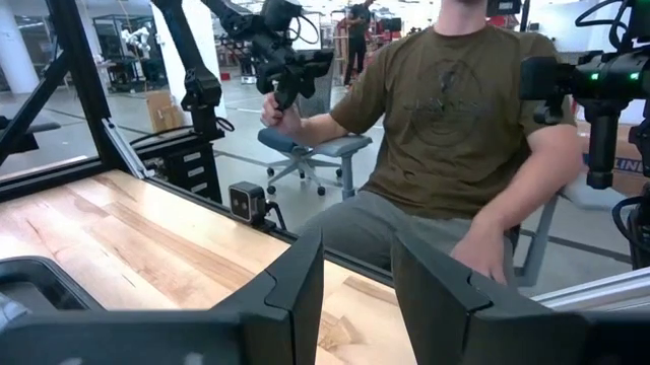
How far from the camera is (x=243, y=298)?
0.06 m

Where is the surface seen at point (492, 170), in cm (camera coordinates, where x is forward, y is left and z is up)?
(62.2, -31.2, 2.8)

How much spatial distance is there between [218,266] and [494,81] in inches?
21.44

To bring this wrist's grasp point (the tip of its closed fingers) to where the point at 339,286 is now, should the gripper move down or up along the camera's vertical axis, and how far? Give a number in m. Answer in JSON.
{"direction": "down", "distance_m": 0.084}

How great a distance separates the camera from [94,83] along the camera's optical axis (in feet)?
2.11

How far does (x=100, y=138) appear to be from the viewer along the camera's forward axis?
0.67m

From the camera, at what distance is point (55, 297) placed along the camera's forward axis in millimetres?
328

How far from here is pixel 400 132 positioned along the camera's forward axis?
69.2cm

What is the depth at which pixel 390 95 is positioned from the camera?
0.70 metres

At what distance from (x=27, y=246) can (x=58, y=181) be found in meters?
0.24

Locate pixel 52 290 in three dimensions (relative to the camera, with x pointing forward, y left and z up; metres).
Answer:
(0.339, 0.287, -0.109)

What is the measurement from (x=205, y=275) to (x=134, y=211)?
23.7 cm

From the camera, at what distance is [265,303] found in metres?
0.06

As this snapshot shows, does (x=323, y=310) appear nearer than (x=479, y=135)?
Yes

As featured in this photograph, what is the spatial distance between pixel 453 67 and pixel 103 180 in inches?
28.00

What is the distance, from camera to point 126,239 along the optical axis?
0.44 metres

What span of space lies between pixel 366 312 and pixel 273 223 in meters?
0.19

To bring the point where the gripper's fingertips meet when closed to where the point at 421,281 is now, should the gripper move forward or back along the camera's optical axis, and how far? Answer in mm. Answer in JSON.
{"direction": "back", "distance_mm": 31}

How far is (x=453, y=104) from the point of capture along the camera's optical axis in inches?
24.27

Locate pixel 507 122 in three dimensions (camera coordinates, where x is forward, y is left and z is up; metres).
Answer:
(0.591, -0.324, 0.115)

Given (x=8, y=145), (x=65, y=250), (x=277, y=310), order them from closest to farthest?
(x=277, y=310) → (x=65, y=250) → (x=8, y=145)

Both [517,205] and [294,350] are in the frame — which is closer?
[294,350]

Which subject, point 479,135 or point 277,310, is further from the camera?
point 479,135

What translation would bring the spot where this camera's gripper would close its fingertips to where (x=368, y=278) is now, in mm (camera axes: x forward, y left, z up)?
(238, -32, -79)

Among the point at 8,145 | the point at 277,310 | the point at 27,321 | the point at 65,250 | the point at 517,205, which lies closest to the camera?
the point at 27,321

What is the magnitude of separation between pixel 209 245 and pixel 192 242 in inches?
1.09

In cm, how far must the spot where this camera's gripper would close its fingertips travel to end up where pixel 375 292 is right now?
23.8
